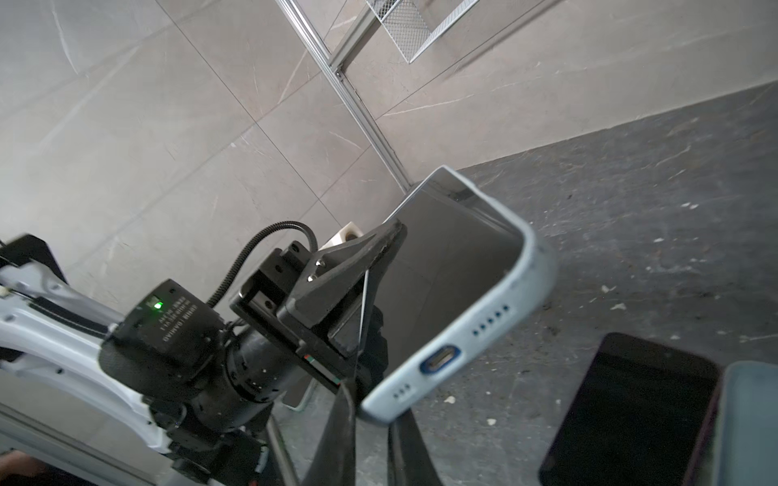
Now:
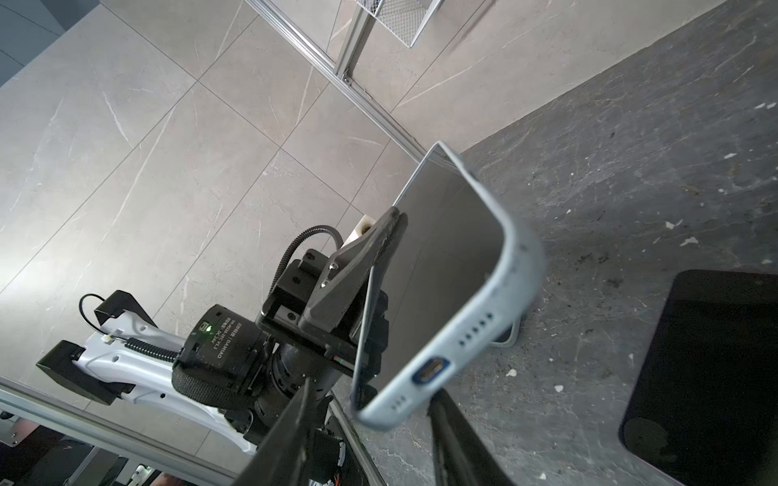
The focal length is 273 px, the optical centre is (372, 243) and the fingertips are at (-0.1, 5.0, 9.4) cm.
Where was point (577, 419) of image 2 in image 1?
[504, 454]
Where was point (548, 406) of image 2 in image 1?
[479, 438]
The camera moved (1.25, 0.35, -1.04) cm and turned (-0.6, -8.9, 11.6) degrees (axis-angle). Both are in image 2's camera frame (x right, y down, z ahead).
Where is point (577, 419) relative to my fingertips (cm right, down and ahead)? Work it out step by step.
Same point in image 1: (504, 454)
Lens distortion: small, but non-square pixels can throw off triangulation
Depth by eye ≈ 23.8 cm
Right of the camera ≈ 18.0 cm
Down from the camera ≈ 14.4 cm
Offset = (right, down, depth) - fingertips = (18.0, 14.4, 23.8) - (-0.1, 5.0, 9.4) = (18.1, 9.4, 14.4) cm
Between the fingers? no
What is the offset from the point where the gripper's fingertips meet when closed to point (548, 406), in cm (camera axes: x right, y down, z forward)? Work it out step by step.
Same point in image 1: (479, 438)
Lens distortion: small, but non-square pixels can throw off triangulation
Depth by eye ≈ 26.0 cm
Right of the camera ≈ 16.9 cm
Down from the camera ≈ 14.6 cm
Offset = (right, down, depth) - fingertips = (16.9, 14.6, 26.0) - (-0.1, 5.0, 9.4) = (17.0, 9.6, 16.6) cm
Between the fingers? no
